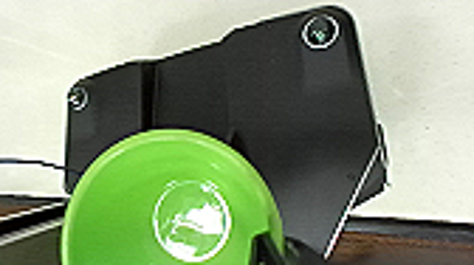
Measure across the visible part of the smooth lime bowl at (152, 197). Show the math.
Physical span ≈ 12.1 cm
Edge pixels: (71, 197), (272, 197)
Span in pixels = 272 - 71 = 201 px
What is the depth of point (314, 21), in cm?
40.6
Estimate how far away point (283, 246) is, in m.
0.131
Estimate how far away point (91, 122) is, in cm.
57.8
